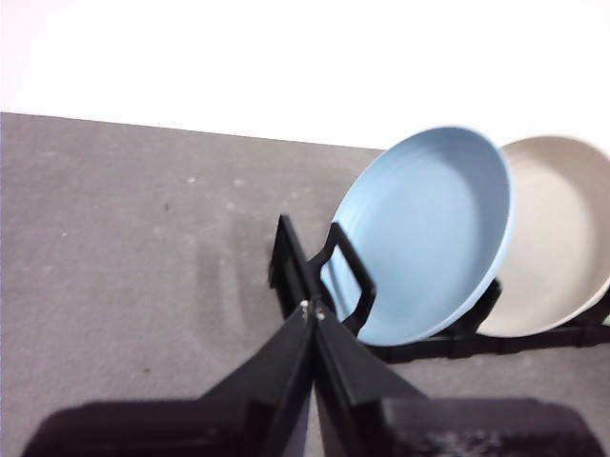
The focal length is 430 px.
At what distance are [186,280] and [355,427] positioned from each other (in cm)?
36.7

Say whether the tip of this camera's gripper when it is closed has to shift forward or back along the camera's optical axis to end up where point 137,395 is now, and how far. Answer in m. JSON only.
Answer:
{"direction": "forward", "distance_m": 0.169}

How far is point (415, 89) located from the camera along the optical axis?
80.9 centimetres

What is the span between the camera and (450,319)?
1.007 feet

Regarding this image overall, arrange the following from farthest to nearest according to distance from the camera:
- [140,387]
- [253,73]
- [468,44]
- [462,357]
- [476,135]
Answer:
[468,44] > [253,73] > [462,357] > [476,135] > [140,387]

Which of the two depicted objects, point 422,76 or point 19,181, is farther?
point 422,76

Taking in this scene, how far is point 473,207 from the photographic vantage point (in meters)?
0.360

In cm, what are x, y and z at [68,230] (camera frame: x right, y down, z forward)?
(-24.8, 0.2, 44.3)

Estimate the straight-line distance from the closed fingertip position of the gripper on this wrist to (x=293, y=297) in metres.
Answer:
0.243

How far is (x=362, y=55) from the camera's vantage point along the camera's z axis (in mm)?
752

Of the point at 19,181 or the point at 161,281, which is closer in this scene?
the point at 161,281

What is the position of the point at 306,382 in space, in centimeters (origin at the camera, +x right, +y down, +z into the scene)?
(-0.1, 3.8, 10.9)

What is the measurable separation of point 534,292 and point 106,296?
0.374 metres

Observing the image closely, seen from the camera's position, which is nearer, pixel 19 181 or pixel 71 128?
pixel 19 181

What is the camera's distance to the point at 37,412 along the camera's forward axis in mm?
277

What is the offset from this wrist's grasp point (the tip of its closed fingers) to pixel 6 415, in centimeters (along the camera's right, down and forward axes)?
(-19.2, 9.1, 13.8)

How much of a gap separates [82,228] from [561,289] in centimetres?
46.0

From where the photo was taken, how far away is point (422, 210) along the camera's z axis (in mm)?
399

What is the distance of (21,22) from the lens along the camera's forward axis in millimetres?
616

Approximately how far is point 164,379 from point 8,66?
591mm

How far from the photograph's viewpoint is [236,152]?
2.318 feet

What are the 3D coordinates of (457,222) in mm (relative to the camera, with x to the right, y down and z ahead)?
(123, -6, 365)

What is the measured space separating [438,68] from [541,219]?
0.478 m

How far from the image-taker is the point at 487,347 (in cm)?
40.2

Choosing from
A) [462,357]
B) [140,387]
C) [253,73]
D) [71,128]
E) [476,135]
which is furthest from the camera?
[253,73]

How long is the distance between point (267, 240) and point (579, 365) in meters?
0.341

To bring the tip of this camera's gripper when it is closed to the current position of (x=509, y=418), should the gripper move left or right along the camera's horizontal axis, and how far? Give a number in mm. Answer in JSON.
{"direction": "right", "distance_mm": 25}
